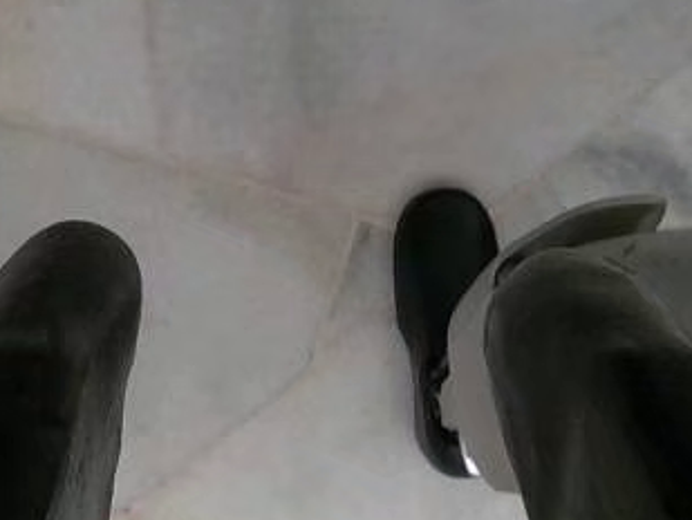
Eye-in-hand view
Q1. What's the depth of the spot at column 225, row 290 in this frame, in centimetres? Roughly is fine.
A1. 64

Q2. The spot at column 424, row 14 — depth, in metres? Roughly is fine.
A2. 0.62

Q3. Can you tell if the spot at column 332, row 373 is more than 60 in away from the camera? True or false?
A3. False.

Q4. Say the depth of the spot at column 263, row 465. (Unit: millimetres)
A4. 659

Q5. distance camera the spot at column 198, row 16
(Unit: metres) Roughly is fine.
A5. 0.62

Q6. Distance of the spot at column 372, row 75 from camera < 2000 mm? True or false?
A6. True.

